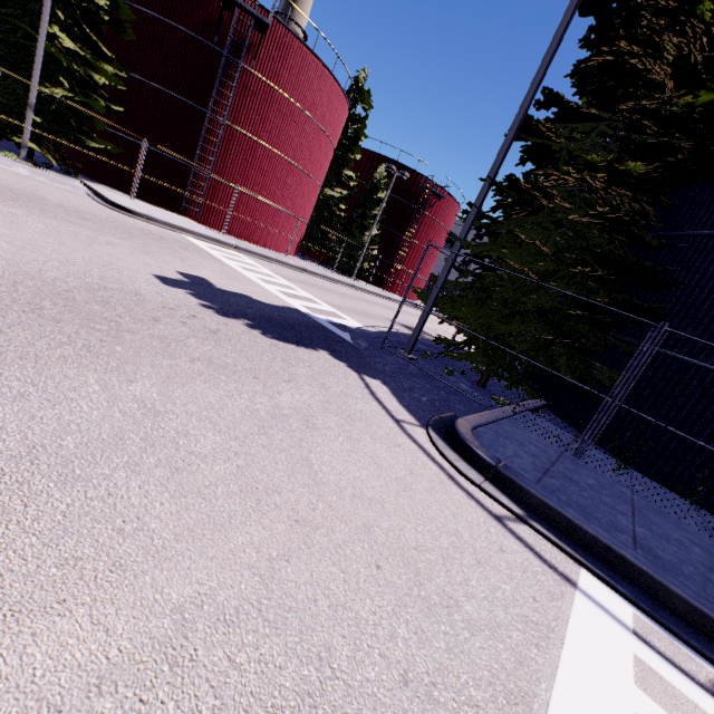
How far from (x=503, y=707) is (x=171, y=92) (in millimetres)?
26864

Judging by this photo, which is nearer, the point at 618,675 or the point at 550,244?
the point at 618,675

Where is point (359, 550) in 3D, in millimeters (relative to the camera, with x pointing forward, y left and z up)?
(2930, -23, -1588)

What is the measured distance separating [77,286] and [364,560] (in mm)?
5921

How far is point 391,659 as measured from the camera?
221 cm

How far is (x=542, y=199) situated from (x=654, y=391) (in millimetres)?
5633

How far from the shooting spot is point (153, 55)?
19.3 meters

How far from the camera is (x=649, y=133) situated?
834cm

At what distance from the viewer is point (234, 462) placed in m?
3.30

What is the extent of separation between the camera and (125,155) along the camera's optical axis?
20.6 metres

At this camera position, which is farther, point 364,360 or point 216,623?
point 364,360

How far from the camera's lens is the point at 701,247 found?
9117mm

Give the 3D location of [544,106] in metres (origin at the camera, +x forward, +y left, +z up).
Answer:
(9.39, -4.94, 6.59)

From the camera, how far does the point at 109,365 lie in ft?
12.9

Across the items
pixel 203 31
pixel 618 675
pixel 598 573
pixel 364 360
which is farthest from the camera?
pixel 203 31

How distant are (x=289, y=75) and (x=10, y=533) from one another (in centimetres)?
2688

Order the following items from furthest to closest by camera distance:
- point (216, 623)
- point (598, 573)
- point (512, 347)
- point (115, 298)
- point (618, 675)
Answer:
point (512, 347)
point (115, 298)
point (598, 573)
point (618, 675)
point (216, 623)

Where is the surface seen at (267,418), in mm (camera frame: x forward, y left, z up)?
(4254, 1070, -738)

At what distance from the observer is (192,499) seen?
2.72m

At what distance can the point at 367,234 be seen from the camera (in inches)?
1340

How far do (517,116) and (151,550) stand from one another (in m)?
11.1

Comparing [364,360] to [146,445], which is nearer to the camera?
[146,445]

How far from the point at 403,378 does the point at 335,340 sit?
7.00ft
